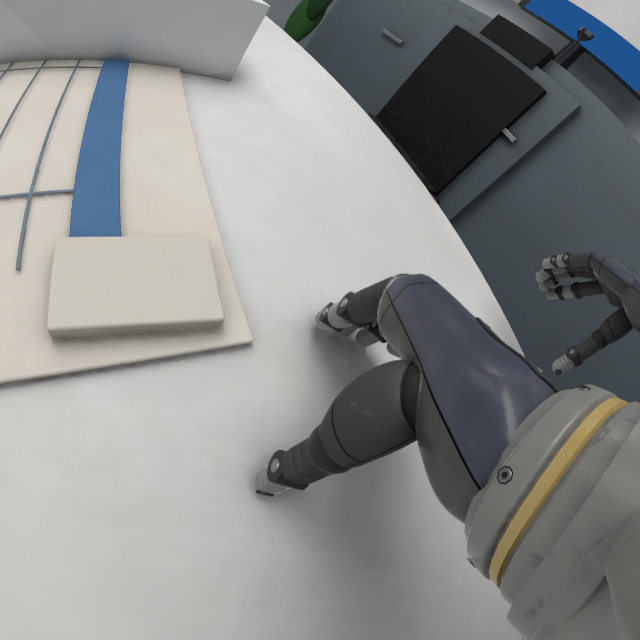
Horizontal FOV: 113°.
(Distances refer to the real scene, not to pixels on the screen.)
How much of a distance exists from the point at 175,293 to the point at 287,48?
0.833 meters

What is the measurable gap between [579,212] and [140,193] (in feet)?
3.836

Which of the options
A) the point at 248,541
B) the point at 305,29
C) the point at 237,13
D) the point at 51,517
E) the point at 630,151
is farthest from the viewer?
the point at 305,29

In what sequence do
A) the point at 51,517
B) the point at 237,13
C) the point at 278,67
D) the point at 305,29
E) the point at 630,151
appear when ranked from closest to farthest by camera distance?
the point at 51,517, the point at 237,13, the point at 278,67, the point at 630,151, the point at 305,29

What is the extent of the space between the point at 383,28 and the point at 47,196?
1804mm

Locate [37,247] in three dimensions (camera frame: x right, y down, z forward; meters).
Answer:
(-0.170, -0.044, 0.139)

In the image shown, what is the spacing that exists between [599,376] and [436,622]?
1.050 meters

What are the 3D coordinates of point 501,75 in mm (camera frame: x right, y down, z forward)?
(661, -891, 810)

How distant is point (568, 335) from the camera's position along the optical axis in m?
0.869

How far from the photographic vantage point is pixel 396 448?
3.98 inches

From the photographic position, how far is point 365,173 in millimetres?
413

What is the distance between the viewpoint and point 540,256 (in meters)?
0.920

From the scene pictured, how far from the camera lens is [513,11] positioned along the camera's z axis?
112.3cm

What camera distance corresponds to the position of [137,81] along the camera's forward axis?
0.259 metres

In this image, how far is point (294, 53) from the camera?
24.75 inches

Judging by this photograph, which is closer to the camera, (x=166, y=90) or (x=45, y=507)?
(x=45, y=507)

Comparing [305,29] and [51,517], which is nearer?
[51,517]

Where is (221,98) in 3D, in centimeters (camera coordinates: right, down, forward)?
(-12.5, -28.1, 33.1)

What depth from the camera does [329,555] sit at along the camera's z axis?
0.155 m

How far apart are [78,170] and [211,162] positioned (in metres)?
0.123

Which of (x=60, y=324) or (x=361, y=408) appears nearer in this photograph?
(x=361, y=408)

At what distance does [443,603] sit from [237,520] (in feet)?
0.586

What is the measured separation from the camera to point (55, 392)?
0.122 metres
